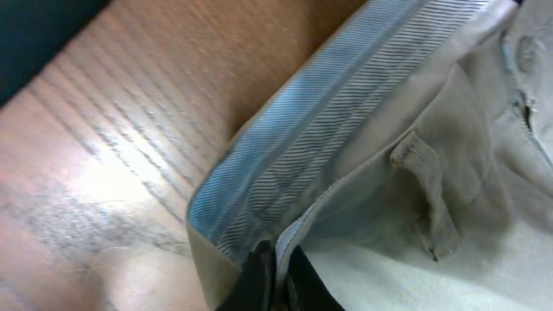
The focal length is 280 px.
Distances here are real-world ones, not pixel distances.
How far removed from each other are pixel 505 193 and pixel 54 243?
0.249 m

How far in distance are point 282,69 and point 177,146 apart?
0.061 m

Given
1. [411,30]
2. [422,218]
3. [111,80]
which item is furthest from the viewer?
[422,218]

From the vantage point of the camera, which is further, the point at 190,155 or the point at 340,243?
the point at 340,243

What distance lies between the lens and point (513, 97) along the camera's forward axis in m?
0.158

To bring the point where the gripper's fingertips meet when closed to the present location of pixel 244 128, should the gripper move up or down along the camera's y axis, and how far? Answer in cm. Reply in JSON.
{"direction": "up", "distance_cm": 4.7}

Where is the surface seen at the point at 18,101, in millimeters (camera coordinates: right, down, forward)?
(-108, -23, 115)

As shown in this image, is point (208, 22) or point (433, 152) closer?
point (208, 22)

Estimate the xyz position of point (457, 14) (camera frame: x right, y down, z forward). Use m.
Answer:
(0.091, -0.072, 0.141)

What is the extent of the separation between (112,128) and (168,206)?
0.044 m

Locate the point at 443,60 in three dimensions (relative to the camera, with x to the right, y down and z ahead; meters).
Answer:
(0.088, -0.051, 0.149)

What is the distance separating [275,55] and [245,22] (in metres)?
0.019

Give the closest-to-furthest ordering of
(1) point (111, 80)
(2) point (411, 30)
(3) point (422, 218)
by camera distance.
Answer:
(1) point (111, 80) < (2) point (411, 30) < (3) point (422, 218)

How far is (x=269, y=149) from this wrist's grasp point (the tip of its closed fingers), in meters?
0.057

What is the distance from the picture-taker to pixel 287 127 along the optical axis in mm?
139

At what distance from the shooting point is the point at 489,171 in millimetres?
166

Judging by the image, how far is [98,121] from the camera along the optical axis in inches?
4.81

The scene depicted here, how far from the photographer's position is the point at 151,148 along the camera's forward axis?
12.9cm

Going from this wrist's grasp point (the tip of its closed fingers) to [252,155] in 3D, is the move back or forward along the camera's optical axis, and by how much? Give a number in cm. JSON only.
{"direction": "forward", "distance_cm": 4.2}

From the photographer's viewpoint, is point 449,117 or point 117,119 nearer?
point 117,119

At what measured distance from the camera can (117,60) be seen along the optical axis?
0.118 m

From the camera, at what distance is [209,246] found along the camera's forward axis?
0.450 feet

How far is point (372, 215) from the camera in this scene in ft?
0.523

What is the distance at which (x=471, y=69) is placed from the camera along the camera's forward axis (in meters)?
0.152

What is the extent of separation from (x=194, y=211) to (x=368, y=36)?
0.120 metres

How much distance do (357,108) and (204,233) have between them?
0.100 meters

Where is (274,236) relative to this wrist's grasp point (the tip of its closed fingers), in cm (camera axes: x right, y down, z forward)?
(-0.1, 0.7, 4.7)
